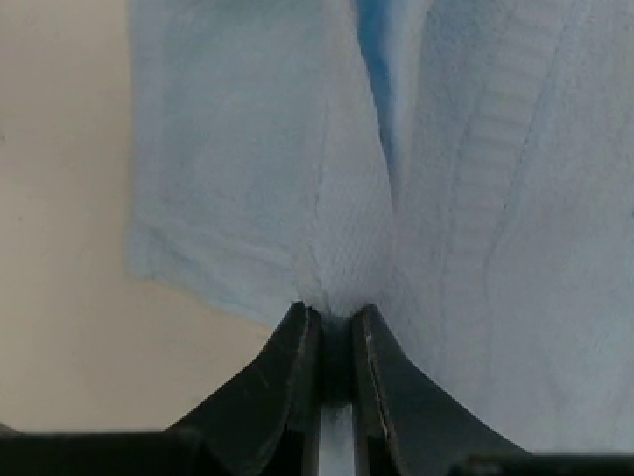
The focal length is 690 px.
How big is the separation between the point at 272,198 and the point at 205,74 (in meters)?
0.06

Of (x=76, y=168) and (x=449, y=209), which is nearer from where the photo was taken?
(x=449, y=209)

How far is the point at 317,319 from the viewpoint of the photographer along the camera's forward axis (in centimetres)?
13.3

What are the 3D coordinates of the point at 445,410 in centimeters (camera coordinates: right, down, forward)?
(1.6, 2.2, 8.7)

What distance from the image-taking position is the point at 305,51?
27.4 cm

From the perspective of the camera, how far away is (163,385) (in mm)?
361

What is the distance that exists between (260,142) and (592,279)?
14.9 cm

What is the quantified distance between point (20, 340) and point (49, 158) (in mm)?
110

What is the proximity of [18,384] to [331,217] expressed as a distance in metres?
0.31

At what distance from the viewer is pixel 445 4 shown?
0.25 meters

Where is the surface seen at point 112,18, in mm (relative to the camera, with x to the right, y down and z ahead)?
(-87, -94, 296)

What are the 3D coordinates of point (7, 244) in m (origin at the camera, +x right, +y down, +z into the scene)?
(-0.157, 0.003, 0.356)

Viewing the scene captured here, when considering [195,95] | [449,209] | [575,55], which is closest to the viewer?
[575,55]

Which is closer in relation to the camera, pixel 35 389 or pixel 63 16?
pixel 63 16

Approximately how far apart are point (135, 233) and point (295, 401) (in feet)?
0.84

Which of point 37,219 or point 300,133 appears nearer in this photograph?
point 300,133

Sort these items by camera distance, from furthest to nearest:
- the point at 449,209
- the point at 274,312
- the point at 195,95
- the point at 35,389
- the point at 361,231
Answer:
the point at 35,389 → the point at 274,312 → the point at 195,95 → the point at 449,209 → the point at 361,231

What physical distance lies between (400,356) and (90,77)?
0.25 meters

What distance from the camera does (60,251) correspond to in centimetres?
34.8

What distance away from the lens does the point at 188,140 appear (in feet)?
1.00

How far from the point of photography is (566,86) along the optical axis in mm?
249

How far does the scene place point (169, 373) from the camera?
35.7 centimetres

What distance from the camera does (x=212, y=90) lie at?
29.4 centimetres
